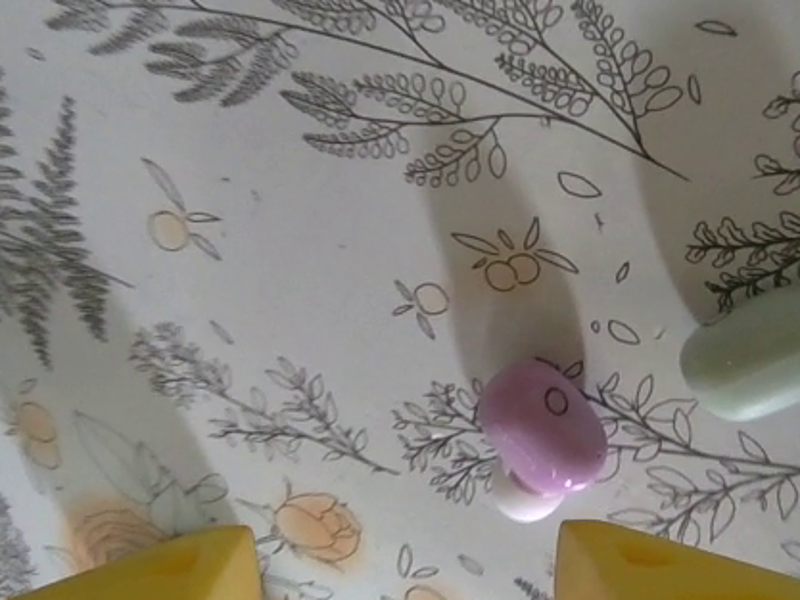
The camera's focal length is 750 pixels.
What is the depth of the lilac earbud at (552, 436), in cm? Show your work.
Real size ≈ 1.6 cm
Endpoints: (496, 447), (603, 428)
Apparent size = √((603 - 496)² + (447 - 428)²) = 109 px
Distance from the camera = focal length · real size / apparent size = 750 · 1.6 / 109 = 11.0 cm
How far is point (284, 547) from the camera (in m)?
0.155
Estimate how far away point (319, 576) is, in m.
0.154
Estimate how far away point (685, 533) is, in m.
0.121
